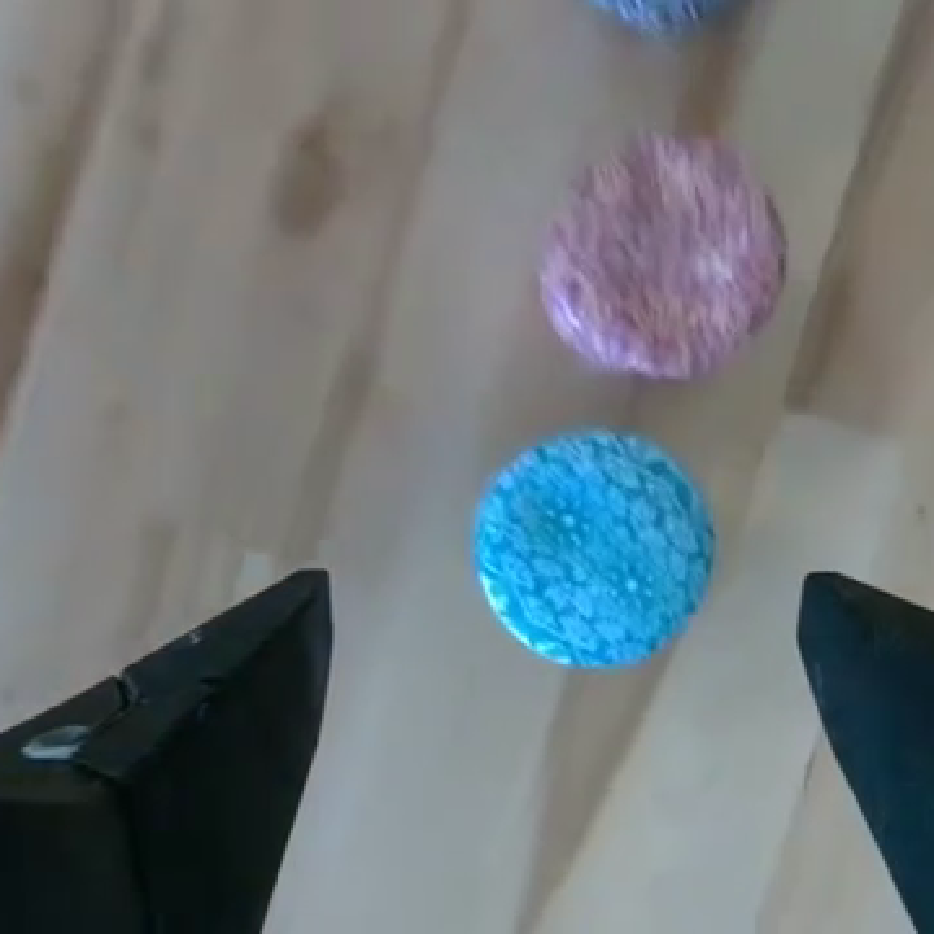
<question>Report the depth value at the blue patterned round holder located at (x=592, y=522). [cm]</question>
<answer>about 21.4 centimetres</answer>
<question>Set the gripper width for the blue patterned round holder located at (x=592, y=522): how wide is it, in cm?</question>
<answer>about 6.1 centimetres</answer>
